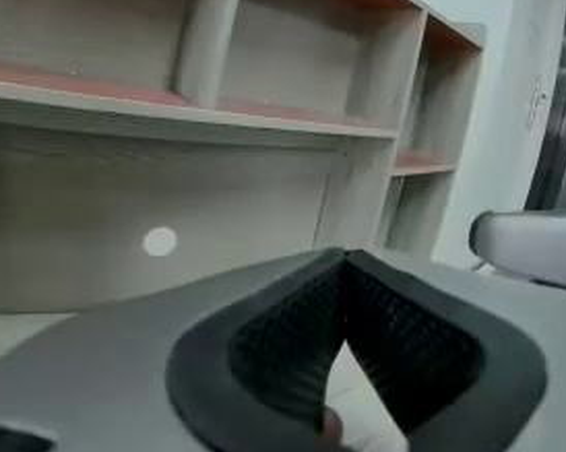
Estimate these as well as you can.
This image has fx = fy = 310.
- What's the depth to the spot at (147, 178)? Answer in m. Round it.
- I'd estimate 0.43 m.
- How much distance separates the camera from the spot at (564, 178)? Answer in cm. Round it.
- The depth is 160 cm.
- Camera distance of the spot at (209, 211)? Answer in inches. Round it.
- Roughly 20 in from the viewpoint.
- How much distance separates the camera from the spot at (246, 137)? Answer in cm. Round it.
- Estimated at 45 cm.
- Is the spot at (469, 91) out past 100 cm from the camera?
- no
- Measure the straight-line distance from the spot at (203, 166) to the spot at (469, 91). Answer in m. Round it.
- Around 0.56 m.
